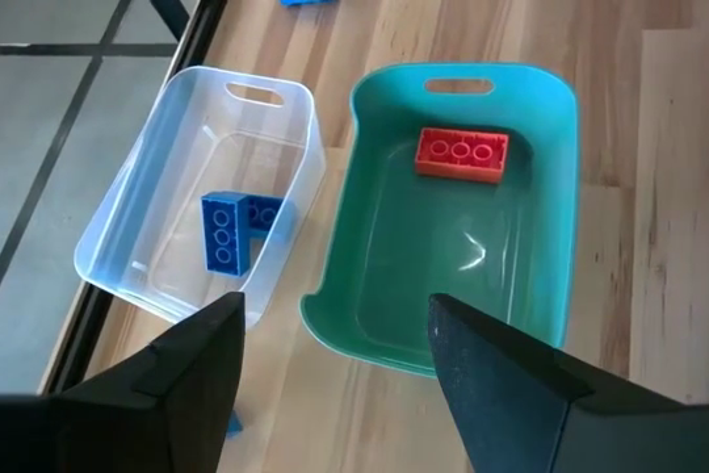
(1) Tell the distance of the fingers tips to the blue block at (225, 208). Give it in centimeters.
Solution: 23.6 centimetres
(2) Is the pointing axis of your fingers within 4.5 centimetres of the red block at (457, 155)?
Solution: no
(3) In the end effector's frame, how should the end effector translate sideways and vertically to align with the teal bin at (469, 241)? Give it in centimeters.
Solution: right by 11.2 centimetres, down by 5.3 centimetres
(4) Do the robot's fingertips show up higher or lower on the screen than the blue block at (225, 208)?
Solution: lower
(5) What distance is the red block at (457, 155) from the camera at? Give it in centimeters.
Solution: 31.9 centimetres
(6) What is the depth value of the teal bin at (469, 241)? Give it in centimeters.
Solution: 31.7 centimetres
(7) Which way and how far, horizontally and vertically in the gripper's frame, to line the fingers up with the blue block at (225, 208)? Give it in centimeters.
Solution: left by 7.3 centimetres, down by 3.4 centimetres
